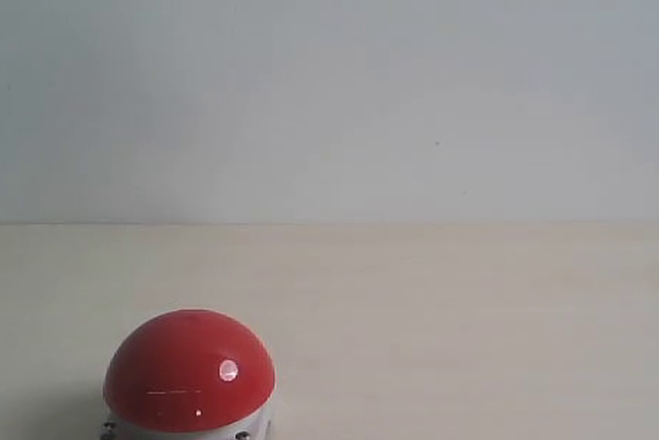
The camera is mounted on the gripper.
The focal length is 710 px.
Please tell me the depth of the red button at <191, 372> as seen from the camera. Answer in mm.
355 mm
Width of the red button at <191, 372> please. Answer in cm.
8.5 cm
